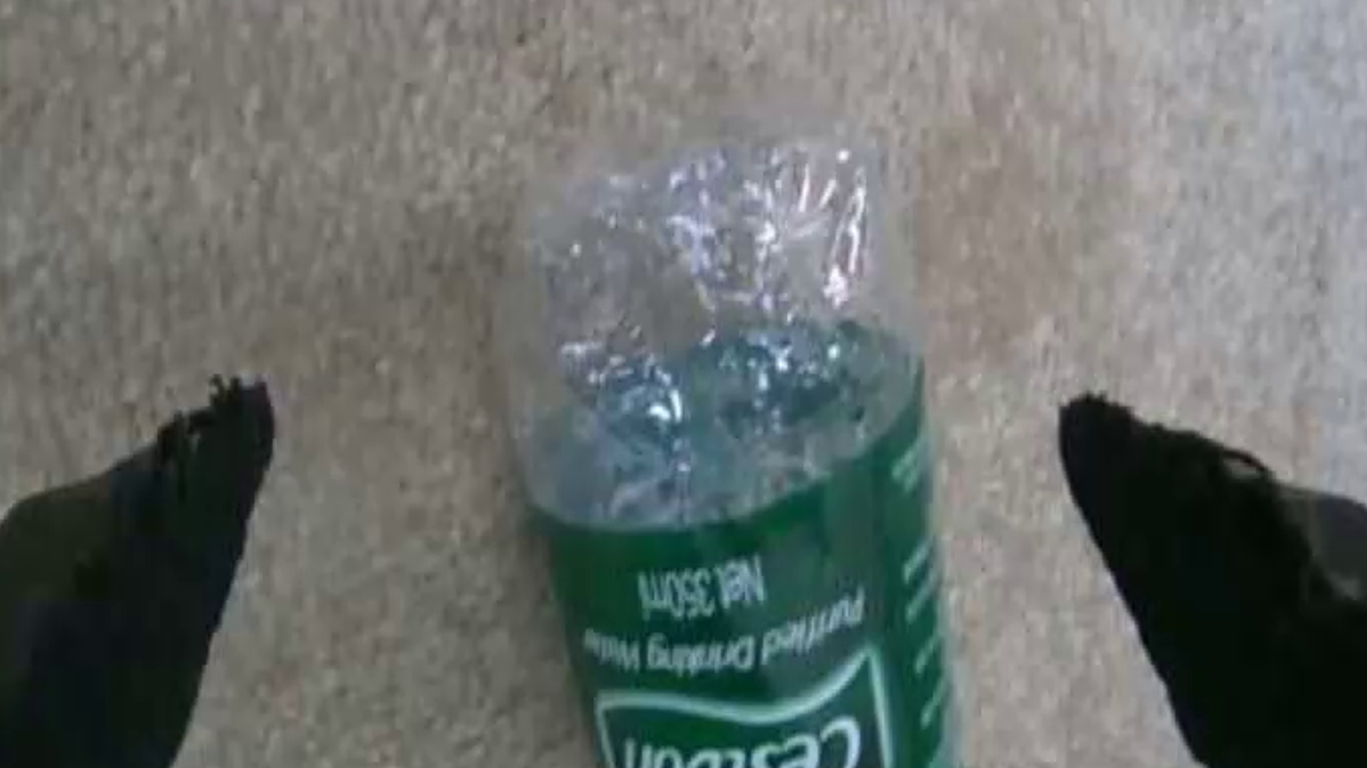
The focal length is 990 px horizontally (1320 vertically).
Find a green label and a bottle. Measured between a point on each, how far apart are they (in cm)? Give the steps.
Green label: pixel (758, 657), depth ≈ 13.4 cm
Bottle: pixel (711, 364), depth ≈ 13.1 cm
Offset in the image plane ≈ 3.0 cm
Depth offset = 13.4 - 13.1 = 0.3 cm
Distance = √(offset in the image plane² + depth offset²) = √(3.0² + 0.3²) = 3.0 cm
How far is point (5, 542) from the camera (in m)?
0.089
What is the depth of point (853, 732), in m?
0.139
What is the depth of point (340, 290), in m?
0.164
